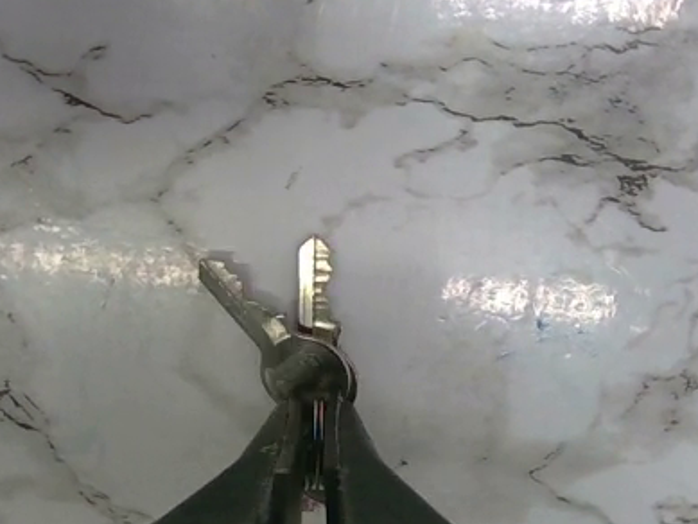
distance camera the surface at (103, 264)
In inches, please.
6 in

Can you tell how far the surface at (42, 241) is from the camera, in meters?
0.14 m

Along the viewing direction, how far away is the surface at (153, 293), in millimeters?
145 mm

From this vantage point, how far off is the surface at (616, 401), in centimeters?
15 cm

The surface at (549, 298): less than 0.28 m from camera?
Yes

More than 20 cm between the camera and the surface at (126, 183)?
No

